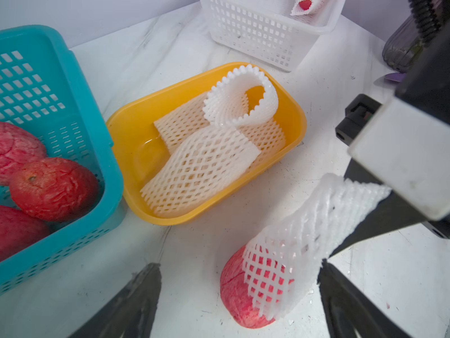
### Splitting the image down the middle, would the right piece hold less or more of the yellow tray at (141, 153) than the left piece?
less

### Should a person facing the camera turn right to look at the teal basket at (34, 93)?
yes

